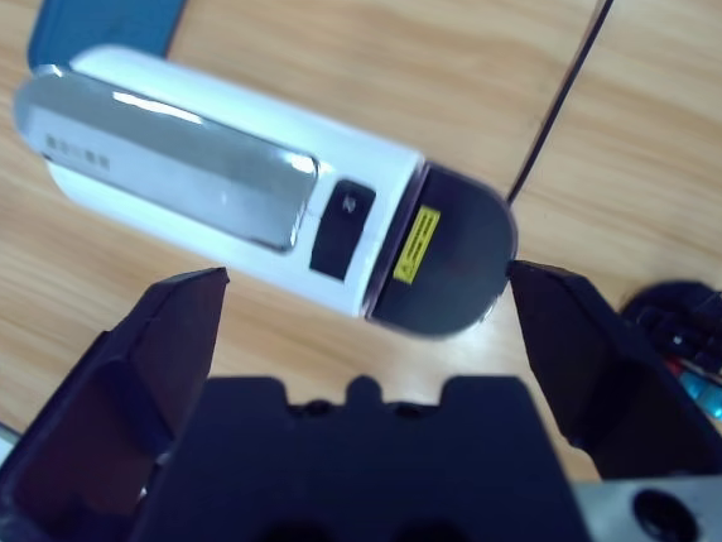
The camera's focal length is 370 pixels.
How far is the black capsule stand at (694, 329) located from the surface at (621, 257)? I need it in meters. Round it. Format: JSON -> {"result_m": 0.09}
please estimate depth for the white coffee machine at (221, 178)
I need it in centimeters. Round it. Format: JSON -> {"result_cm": 19}
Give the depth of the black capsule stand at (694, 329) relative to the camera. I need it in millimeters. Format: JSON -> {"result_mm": 341}
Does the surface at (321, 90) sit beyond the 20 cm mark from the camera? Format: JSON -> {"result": true}
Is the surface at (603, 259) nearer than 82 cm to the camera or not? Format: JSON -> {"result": true}
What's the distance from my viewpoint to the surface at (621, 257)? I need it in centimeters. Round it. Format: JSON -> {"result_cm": 36}
